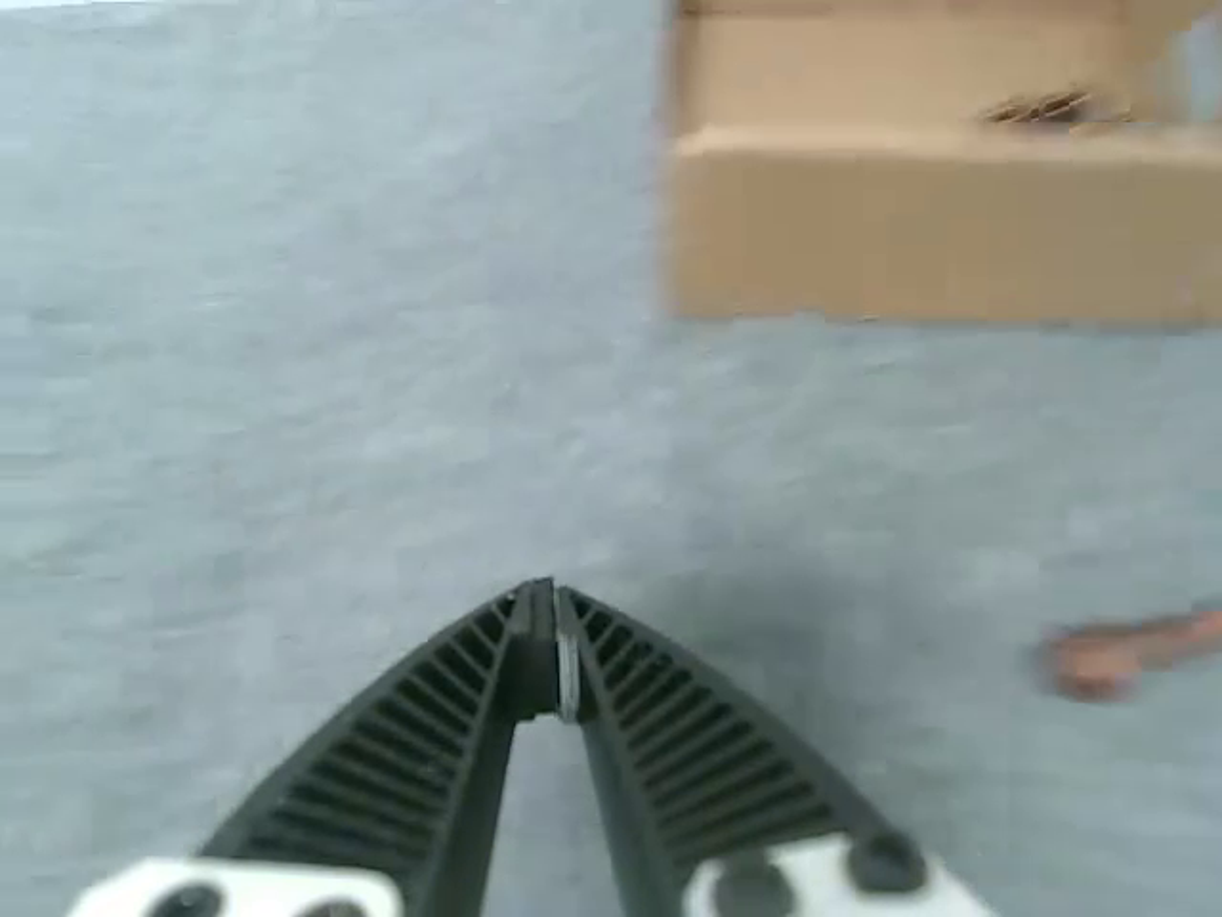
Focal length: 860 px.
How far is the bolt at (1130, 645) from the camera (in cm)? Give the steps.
Physical size ≈ 1.5 cm
Opposite edges: (1126, 622), (1137, 686)
Apparent size = sqrt((1137 - 1126)^2 + (686 - 622)^2) = 65 px
Distance from the camera = focal length * physical size / apparent size = 860 * 1.5 / 65 = 19.8 cm
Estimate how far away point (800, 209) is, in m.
0.223
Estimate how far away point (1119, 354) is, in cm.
24.1
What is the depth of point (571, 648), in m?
0.113
